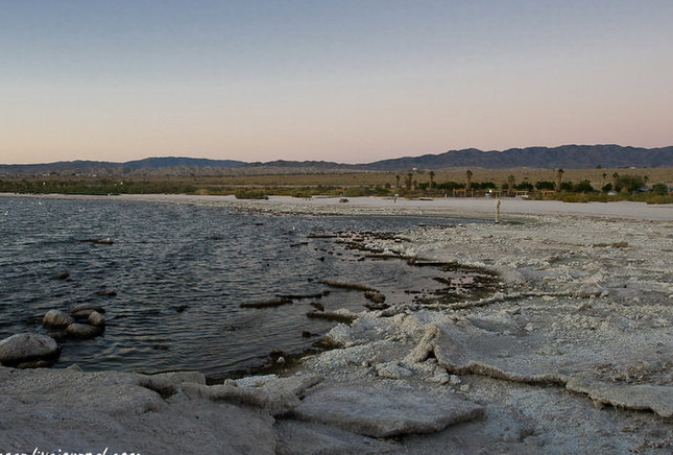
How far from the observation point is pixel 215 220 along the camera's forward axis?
142 ft

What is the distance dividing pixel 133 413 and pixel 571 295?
11.2m

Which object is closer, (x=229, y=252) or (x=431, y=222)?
(x=229, y=252)

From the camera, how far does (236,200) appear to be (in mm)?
68541

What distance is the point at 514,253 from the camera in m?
21.3

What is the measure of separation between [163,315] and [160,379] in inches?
302

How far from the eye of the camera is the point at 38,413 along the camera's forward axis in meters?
5.04

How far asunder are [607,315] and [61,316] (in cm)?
1261

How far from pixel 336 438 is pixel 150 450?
1.93 meters

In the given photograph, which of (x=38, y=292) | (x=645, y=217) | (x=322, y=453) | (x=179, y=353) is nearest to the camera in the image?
(x=322, y=453)

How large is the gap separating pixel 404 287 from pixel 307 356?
707cm

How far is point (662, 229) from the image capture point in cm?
2832

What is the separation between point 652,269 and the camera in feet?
51.3

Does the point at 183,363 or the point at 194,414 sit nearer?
the point at 194,414

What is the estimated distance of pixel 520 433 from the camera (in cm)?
602

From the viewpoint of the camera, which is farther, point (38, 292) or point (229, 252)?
point (229, 252)

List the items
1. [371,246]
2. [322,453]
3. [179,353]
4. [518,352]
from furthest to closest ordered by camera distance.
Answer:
[371,246] > [179,353] > [518,352] > [322,453]

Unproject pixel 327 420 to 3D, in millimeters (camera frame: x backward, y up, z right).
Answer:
(-5986, -2240, -108)

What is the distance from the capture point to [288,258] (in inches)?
902

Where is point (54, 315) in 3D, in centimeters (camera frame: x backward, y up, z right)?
(-1255, -214, -685)

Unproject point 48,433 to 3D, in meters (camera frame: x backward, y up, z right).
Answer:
(-4.63, -1.84, -2.58)

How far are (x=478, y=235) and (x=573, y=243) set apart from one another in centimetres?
553

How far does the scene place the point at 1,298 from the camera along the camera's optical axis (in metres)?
15.3
